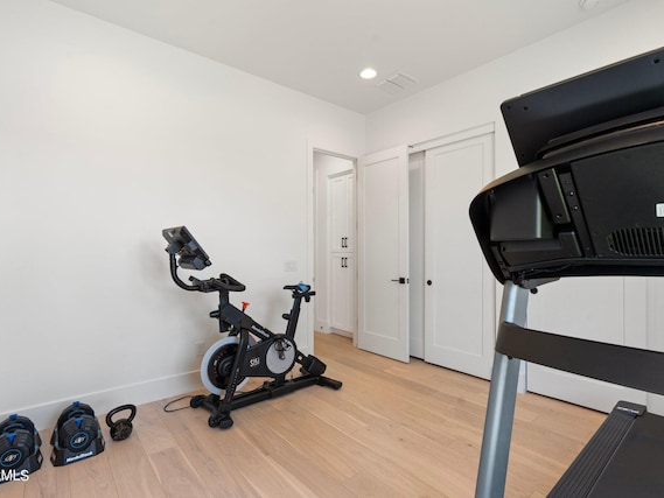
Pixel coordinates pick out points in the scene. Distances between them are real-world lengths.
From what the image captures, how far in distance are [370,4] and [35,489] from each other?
3.58 m

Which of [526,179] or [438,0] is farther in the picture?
[438,0]

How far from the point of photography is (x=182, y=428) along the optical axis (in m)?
2.40

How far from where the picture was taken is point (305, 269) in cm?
383

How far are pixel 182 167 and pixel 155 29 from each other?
1.08 meters

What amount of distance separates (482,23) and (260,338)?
301cm

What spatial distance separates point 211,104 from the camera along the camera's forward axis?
317cm

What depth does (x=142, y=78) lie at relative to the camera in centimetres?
280

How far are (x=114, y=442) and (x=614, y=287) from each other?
3.65 m

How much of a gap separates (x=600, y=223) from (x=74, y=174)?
3035 millimetres

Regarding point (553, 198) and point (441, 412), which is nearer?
point (553, 198)

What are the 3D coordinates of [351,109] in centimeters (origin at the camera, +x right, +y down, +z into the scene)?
(24, -172, 429)

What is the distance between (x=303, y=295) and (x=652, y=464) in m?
2.31

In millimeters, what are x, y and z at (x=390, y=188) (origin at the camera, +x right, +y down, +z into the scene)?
(664, -698, 4046)

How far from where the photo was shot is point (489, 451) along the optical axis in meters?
0.85

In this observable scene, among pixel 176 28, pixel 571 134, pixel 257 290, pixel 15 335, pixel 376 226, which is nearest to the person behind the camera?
pixel 571 134

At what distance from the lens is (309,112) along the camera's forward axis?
3911mm

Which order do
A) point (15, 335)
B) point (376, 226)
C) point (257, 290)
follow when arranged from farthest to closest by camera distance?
point (376, 226)
point (257, 290)
point (15, 335)

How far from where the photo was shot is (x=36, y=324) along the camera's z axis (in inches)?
91.6

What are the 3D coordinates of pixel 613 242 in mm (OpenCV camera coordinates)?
(535, -13, 688)

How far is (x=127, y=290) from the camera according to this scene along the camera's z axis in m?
2.70

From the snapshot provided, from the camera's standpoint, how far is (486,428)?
0.87 m

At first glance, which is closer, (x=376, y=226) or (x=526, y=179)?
(x=526, y=179)
